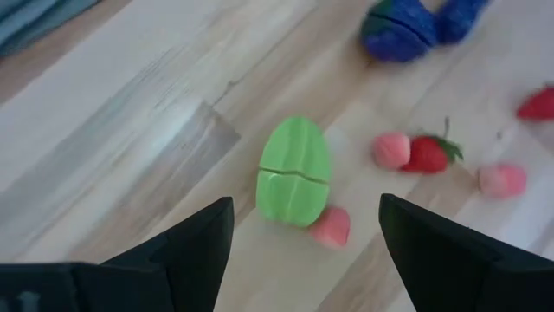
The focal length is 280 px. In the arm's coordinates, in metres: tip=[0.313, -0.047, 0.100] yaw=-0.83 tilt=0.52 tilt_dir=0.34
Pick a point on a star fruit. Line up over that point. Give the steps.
Star fruit: pixel (294, 172)
Spot straight below the gripper: (269, 202)
Error right in the image ≈ 0.014 m
Error up in the image ≈ 0.020 m
Image right, in the arm's axes = (cos(yaw), sin(yaw)) = (cos(-0.83), sin(-0.83)) = (0.675, -0.738)
Image up, in the arm's axes = (-sin(yaw), cos(yaw)) = (0.738, 0.675)
Move = error right * image right + error up * image up = 0.014 * (0.675, -0.738) + 0.020 * (0.738, 0.675) = (0.024, 0.003) m
Goal = tip + move = (0.313, -0.047) + (0.024, 0.003) = (0.337, -0.044) m
Length of the move = sqrt(0.024^2 + 0.003^2) = 0.024 m
Lined up already (within 0.02 m)? 0.024 >= 0.02, so no
